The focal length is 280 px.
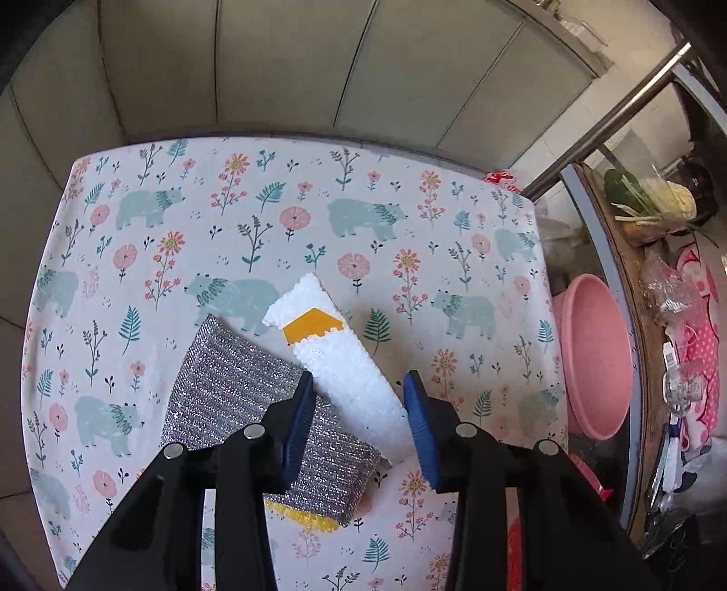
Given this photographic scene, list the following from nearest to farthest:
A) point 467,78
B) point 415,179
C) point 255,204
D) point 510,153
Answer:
point 255,204 → point 415,179 → point 467,78 → point 510,153

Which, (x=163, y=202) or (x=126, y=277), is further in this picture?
(x=163, y=202)

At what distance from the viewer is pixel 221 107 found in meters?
0.627

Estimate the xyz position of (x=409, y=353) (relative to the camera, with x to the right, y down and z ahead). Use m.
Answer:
(0.034, 0.031, 0.194)

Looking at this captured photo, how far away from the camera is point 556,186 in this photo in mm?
775

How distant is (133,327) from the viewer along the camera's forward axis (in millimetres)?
141

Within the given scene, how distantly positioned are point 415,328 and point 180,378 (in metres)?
0.163

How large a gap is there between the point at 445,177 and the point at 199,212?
0.727 ft

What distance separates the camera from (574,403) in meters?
0.220

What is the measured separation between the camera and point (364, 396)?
115mm

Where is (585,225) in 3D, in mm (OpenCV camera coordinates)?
(417, -157, 381)

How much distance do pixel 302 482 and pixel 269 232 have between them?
0.538 ft

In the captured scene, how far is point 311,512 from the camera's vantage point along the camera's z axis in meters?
0.124

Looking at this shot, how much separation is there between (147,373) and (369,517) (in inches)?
6.79

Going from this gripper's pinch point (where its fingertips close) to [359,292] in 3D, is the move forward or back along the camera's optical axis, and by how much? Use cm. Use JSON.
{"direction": "forward", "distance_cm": 6.5}

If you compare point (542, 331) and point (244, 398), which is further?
point (542, 331)

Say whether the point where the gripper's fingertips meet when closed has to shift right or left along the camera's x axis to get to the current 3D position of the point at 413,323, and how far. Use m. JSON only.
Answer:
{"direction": "right", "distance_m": 0.038}

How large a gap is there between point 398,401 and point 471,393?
11.2 cm

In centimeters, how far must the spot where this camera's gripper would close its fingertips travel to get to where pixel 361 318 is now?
6.7

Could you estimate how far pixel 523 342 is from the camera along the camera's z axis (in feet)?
0.751

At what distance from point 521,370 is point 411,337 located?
11.6 centimetres

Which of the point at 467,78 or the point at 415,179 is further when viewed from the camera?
the point at 467,78

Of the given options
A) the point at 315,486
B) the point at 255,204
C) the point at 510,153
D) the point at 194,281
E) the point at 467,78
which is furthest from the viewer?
the point at 510,153

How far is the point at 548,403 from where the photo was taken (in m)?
0.215

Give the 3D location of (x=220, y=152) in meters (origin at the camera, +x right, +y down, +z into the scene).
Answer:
(-0.118, -0.131, 0.186)

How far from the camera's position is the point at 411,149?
0.932 metres

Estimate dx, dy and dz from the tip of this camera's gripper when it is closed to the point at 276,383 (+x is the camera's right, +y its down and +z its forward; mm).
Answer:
(-49, 8, 22)
